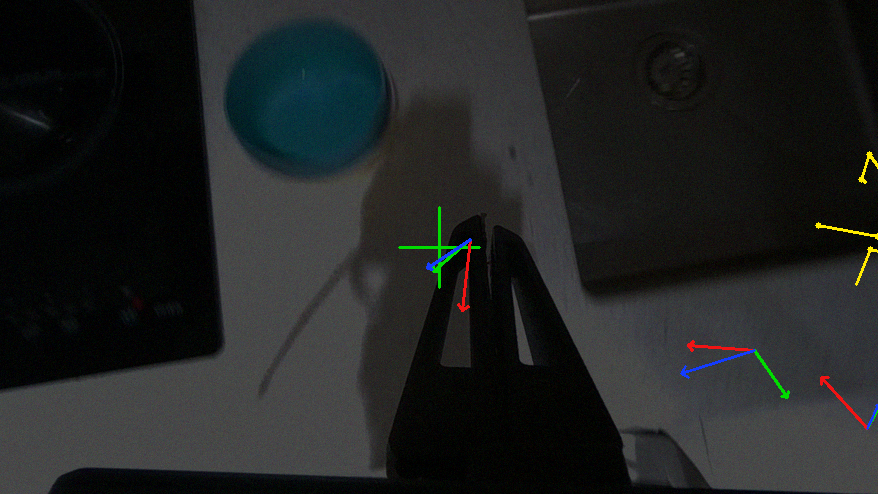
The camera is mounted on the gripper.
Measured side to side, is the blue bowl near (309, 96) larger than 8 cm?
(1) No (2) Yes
(2) Yes
